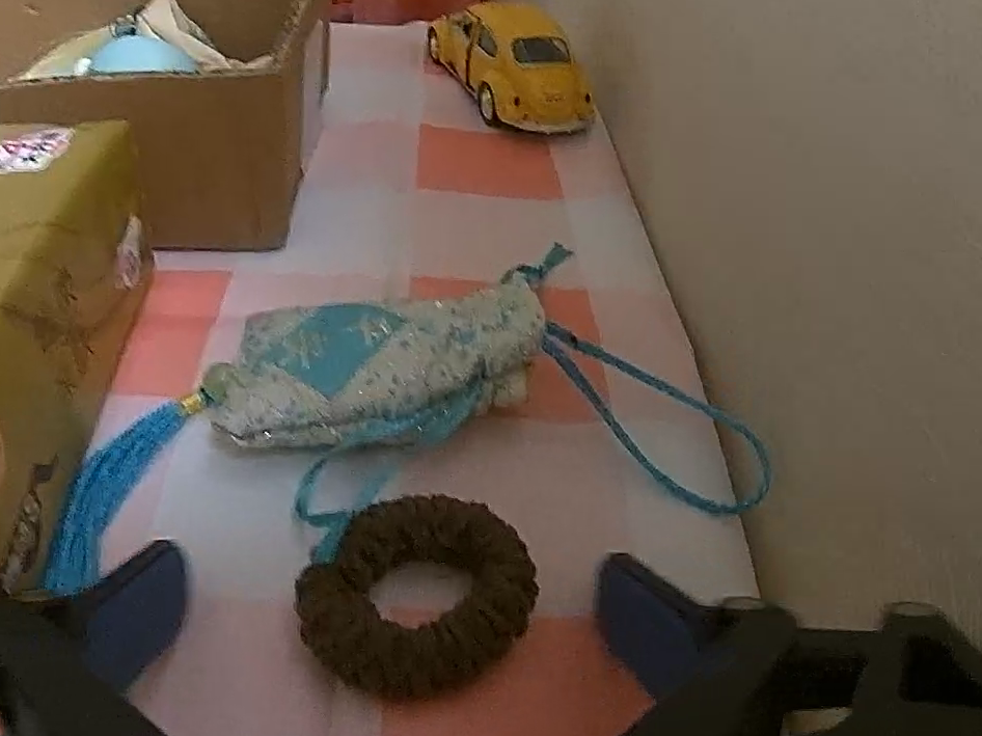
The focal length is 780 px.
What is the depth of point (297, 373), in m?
0.177
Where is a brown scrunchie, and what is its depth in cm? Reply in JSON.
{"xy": [382, 658], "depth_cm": 13.5}
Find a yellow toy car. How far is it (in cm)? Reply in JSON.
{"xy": [510, 54], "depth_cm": 30.7}
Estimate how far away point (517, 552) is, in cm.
15.0
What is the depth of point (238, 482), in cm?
17.9
